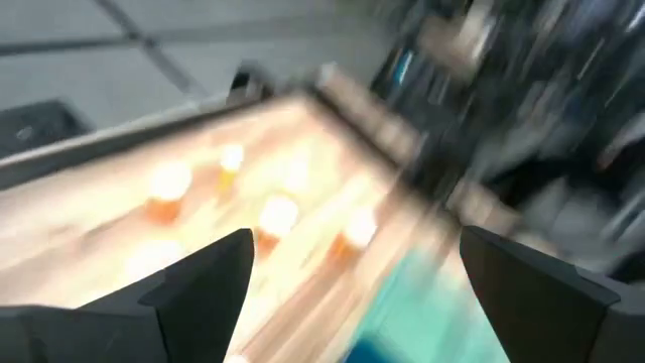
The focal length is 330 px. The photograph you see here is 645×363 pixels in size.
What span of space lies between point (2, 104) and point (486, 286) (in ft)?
6.092

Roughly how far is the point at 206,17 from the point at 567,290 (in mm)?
2845

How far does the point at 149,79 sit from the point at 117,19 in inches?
22.08

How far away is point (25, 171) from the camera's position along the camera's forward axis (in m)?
0.392

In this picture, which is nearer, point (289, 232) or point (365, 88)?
point (289, 232)

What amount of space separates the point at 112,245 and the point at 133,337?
408 millimetres

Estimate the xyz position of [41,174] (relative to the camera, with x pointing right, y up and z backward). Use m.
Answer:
(-0.354, 0.012, -0.403)

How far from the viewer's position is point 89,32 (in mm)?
1786

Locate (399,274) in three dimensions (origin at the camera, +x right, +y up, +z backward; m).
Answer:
(0.126, -0.153, -0.555)

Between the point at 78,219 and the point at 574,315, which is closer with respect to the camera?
the point at 574,315

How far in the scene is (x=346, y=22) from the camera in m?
3.607

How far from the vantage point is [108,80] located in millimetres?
1636

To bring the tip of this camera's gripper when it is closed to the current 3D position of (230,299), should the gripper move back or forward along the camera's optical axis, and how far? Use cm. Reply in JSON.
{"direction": "back", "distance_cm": 2.2}

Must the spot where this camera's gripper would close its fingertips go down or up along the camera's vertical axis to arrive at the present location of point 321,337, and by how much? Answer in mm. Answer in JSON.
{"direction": "down", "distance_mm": 182}

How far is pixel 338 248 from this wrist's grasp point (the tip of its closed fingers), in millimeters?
423

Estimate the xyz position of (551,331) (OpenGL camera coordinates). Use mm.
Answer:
(48, -31, -69)

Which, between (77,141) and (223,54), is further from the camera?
(223,54)

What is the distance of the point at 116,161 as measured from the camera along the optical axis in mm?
459

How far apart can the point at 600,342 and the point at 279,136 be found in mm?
616

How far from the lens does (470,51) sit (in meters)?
1.778

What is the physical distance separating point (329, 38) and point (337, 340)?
3.137 m

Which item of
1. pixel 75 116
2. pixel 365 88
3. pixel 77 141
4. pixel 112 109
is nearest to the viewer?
pixel 77 141

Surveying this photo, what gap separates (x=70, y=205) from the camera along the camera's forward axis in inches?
15.61

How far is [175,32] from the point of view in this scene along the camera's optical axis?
2.141 meters

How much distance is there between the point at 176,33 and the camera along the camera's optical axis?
2132mm

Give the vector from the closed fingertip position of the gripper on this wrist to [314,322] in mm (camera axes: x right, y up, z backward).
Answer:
(-24, -166, -328)

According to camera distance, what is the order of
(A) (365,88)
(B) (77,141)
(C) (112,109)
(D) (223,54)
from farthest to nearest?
(A) (365,88) → (D) (223,54) → (C) (112,109) → (B) (77,141)
